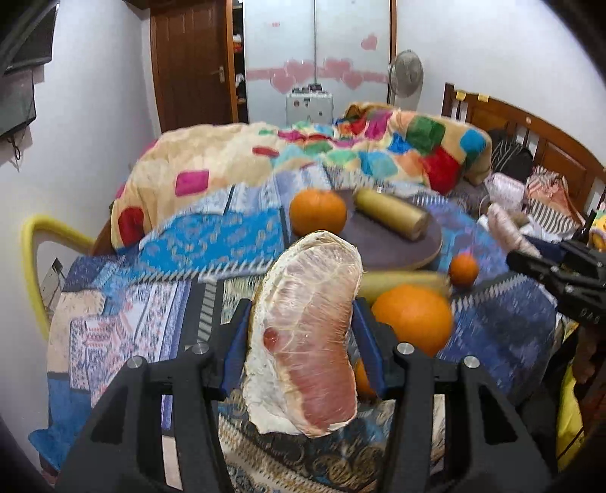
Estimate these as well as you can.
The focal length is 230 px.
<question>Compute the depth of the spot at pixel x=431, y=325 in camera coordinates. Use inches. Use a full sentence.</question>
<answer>From where the picture was taken, the spot at pixel x=431, y=325 is about 5.0 inches away.</answer>
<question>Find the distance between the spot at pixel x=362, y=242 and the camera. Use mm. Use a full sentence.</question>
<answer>Relative to the camera, the spot at pixel x=362, y=242 sits at a depth of 280 millimetres.</answer>
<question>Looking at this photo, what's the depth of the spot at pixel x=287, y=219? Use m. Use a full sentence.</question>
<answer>The camera is separated from the spot at pixel x=287, y=219 by 0.330 metres.</answer>
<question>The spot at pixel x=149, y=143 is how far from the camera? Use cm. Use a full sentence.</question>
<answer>The spot at pixel x=149, y=143 has a depth from the camera of 196.5 centimetres.</answer>
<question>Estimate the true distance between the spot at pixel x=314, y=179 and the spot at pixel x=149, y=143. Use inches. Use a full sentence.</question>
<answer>Measured point to point, the spot at pixel x=314, y=179 and the spot at pixel x=149, y=143 are 97.1 inches apart.</answer>
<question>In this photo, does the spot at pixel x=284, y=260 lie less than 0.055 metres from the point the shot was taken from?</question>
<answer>No.</answer>
